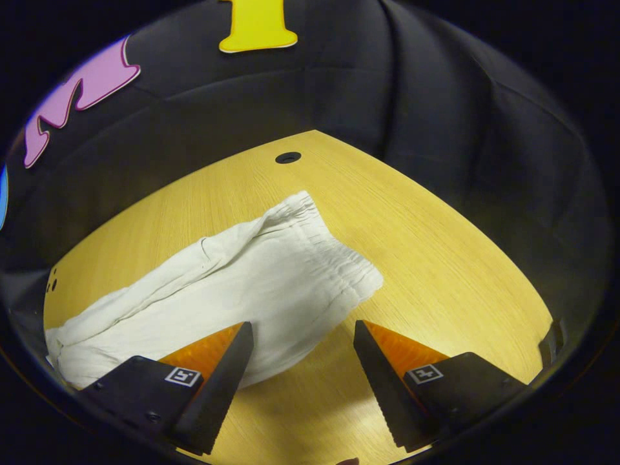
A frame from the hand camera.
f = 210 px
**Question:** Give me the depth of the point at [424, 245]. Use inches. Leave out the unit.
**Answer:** 8.3

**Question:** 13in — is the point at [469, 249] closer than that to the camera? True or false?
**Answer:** True

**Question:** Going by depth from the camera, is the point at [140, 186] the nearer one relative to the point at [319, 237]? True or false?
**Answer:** False

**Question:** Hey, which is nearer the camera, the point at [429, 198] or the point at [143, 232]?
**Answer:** point at [429, 198]

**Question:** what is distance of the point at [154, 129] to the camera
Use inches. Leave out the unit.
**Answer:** 11.9

